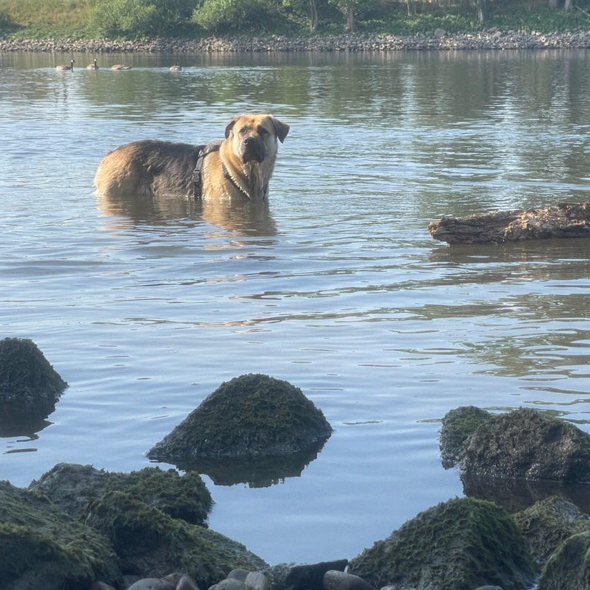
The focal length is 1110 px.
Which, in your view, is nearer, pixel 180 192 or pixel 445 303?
pixel 445 303

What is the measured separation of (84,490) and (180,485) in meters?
0.45

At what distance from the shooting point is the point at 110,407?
6.79 metres

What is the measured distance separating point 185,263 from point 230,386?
18.3ft

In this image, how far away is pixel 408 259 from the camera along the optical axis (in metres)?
11.5

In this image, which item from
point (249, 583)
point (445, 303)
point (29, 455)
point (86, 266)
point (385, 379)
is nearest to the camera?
point (249, 583)

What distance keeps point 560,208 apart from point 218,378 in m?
6.27

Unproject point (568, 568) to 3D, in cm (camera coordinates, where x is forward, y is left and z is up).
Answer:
(406, -100, -100)

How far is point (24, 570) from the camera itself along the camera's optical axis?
161 inches

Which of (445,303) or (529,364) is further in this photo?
(445,303)

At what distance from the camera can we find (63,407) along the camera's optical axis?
680cm

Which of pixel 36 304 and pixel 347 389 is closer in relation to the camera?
pixel 347 389

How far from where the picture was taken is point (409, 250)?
39.3 feet

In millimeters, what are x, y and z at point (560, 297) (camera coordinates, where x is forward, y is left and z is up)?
(9570, -2273, -22)

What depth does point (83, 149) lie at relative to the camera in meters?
22.6

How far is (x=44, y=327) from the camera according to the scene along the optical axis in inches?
345

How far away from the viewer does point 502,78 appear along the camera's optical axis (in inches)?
1836

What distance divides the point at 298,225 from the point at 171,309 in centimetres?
461

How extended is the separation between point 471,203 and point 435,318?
6540 mm

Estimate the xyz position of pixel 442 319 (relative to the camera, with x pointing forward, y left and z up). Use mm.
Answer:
(8821, -1164, -196)

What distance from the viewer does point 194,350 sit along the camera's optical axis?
7.98 m

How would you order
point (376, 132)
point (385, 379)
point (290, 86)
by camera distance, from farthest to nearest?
point (290, 86) → point (376, 132) → point (385, 379)

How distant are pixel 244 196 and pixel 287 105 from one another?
1825 centimetres
